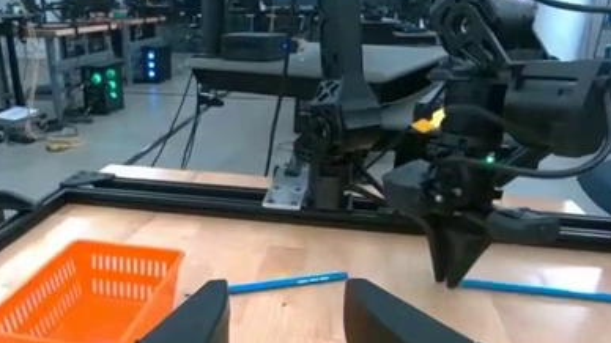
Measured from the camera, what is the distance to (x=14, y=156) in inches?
137.07

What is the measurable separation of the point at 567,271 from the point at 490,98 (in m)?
0.244

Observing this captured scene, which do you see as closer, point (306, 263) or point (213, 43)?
point (306, 263)

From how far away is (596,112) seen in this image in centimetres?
42.0

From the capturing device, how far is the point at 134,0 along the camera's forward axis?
5208 mm

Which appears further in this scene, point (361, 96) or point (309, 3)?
point (309, 3)

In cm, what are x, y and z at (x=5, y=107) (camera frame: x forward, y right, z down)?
(436.0, -270.9, -58.5)

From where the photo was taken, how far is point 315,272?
1.789 feet

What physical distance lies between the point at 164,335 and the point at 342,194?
604mm

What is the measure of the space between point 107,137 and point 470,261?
3.964 meters

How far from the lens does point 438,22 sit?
48.6 cm

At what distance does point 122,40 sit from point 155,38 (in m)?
0.455

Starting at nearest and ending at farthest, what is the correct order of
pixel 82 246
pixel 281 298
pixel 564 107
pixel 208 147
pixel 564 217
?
pixel 564 107 → pixel 82 246 → pixel 281 298 → pixel 564 217 → pixel 208 147

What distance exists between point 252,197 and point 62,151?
3.363 m

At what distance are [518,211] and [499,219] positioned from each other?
19mm

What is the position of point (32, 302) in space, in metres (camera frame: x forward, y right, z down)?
(0.385, -0.224, 0.107)

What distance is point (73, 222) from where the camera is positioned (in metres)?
0.627

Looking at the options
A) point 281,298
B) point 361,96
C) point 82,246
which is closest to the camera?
point 82,246

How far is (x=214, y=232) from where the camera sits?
626 millimetres

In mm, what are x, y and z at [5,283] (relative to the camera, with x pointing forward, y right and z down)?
(478, -306, 114)

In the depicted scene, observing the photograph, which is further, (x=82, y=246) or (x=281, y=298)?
(x=281, y=298)

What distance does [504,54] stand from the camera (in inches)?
17.93

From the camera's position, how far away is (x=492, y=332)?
18.22 inches
